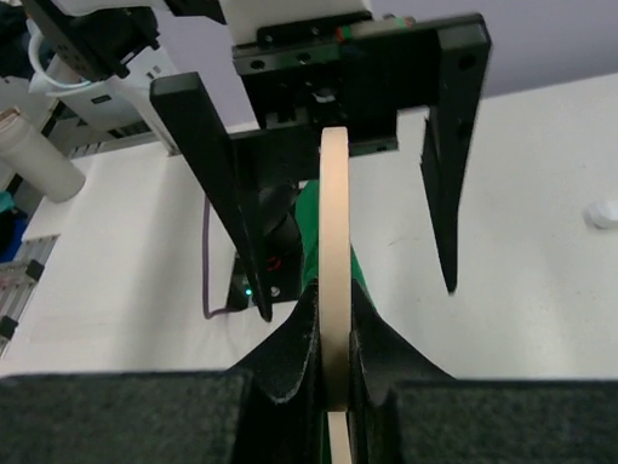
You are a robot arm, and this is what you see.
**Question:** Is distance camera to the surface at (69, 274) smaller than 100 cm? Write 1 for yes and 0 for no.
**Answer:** 1

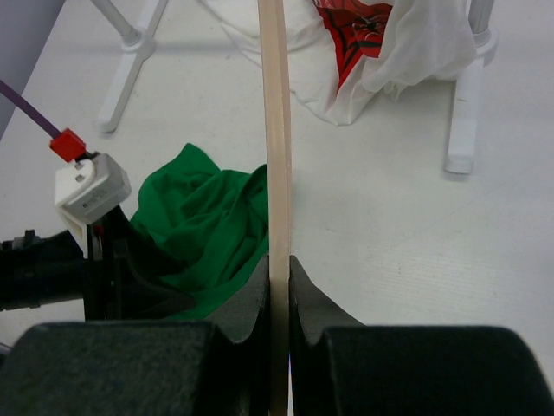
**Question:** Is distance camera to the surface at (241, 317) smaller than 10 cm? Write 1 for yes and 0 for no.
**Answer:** 1

